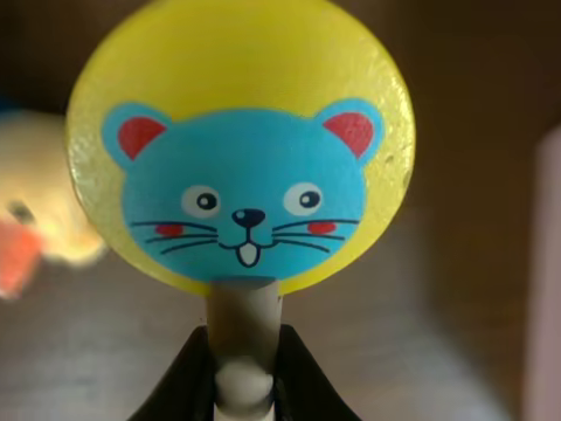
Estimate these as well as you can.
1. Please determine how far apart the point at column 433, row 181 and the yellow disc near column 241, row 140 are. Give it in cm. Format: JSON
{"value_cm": 13.8}
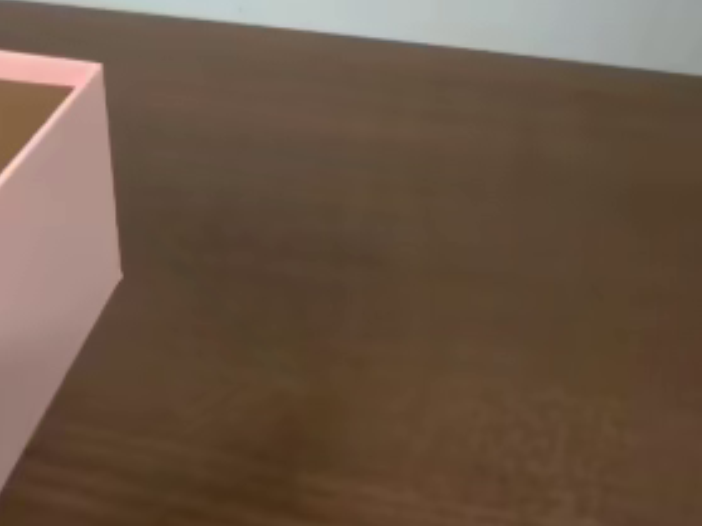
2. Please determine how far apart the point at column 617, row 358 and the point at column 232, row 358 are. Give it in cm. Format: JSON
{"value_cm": 16.0}
